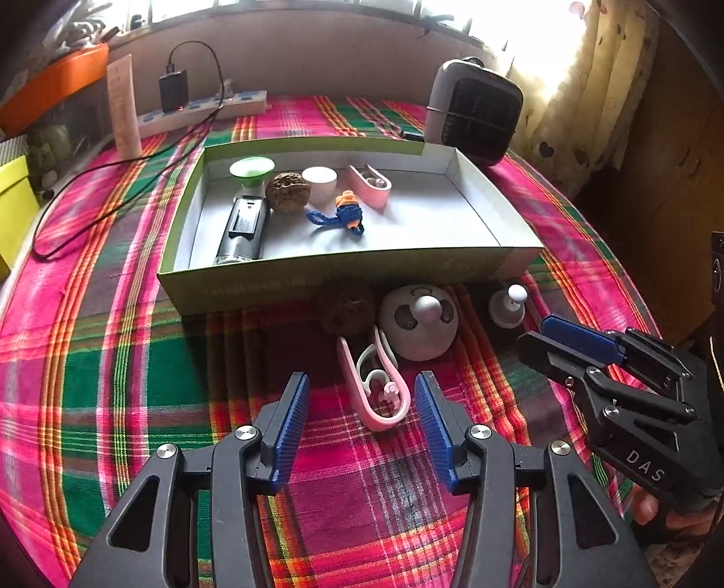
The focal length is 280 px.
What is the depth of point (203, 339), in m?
0.13
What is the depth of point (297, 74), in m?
0.40
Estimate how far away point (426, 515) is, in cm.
9.8
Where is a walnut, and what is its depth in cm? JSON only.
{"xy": [288, 192], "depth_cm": 17.2}
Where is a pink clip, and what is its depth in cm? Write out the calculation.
Location: (396, 392)
Opposite edges: (348, 388), (398, 372)
Size in the image = sqrt((398 - 348)^2 + (388 - 372)^2) = 52 px
Actual size ≈ 2.4 cm
Distance = focal length * actual size / size in the image = 280 * 2.4 / 52 = 12.9 cm
